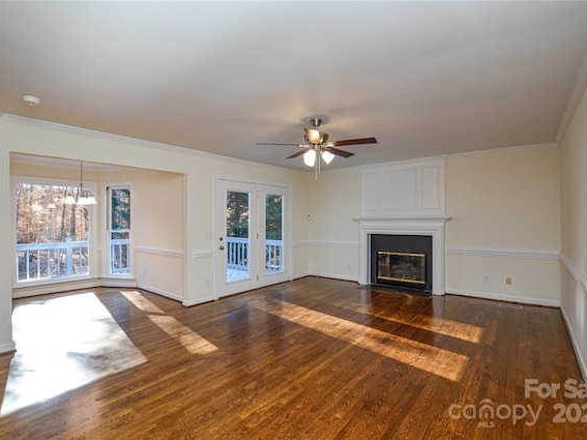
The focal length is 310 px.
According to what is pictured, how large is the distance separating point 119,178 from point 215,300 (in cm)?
320

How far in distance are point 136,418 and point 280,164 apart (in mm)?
4715

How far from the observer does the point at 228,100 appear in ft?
9.43

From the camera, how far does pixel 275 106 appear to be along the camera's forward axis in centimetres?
298

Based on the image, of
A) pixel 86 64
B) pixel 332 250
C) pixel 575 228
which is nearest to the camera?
pixel 86 64

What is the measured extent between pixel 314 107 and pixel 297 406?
8.41 feet

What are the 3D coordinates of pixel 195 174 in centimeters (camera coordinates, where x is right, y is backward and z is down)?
(-157, -504, -73)

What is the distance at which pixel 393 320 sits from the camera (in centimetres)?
411

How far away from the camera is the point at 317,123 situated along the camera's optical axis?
3407 millimetres

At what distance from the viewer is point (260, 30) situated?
5.92 ft

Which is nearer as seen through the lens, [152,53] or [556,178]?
[152,53]

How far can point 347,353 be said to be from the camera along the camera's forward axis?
315 centimetres

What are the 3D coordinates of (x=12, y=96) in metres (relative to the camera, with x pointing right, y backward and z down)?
(-2.45, -2.78, -1.08)

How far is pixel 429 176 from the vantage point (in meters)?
5.56

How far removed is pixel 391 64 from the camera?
7.20 ft

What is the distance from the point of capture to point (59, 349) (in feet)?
10.9

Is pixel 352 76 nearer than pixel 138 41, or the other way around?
pixel 138 41

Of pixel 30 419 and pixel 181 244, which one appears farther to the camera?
pixel 181 244

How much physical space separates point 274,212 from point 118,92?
4.01 m

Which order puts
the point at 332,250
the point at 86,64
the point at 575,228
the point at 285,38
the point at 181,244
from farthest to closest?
the point at 332,250
the point at 181,244
the point at 575,228
the point at 86,64
the point at 285,38

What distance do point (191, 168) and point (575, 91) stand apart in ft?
15.3

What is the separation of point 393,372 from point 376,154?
354 centimetres

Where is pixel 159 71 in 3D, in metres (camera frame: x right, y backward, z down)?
(-0.98, -2.32, -1.09)
